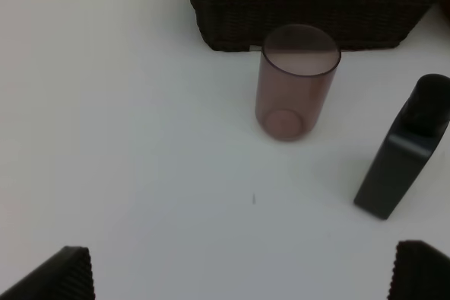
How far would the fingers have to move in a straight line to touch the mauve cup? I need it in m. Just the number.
0.309
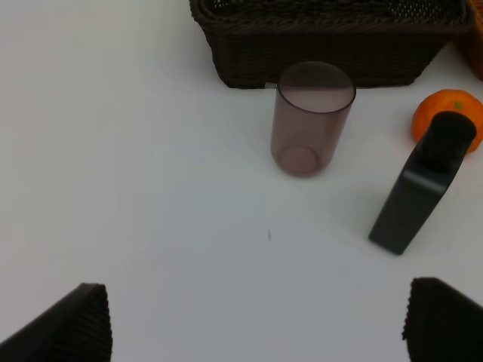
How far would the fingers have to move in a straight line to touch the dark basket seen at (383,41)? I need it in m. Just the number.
0.403
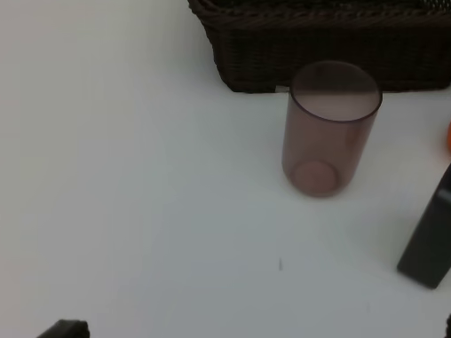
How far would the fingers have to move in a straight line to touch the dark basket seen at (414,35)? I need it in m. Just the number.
0.402
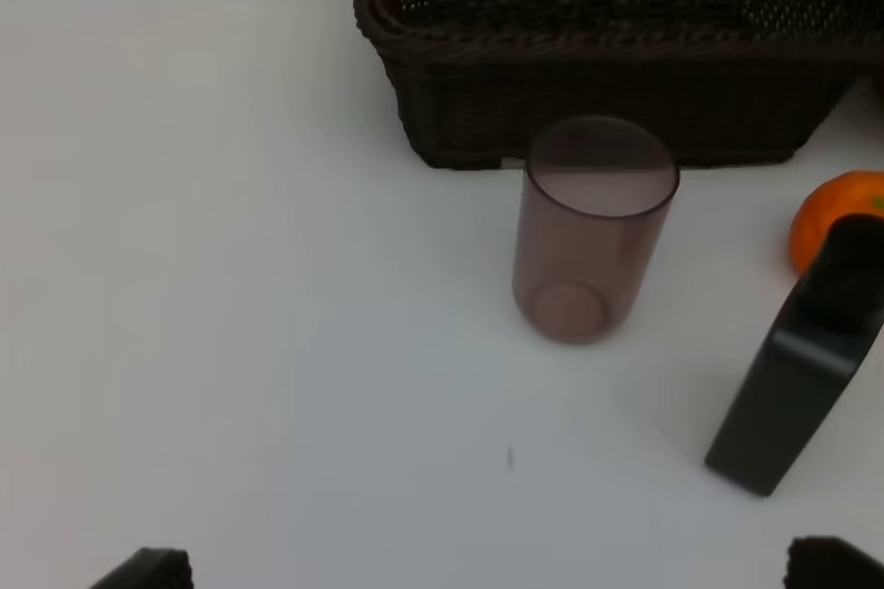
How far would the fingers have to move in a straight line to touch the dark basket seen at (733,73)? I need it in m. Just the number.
0.402
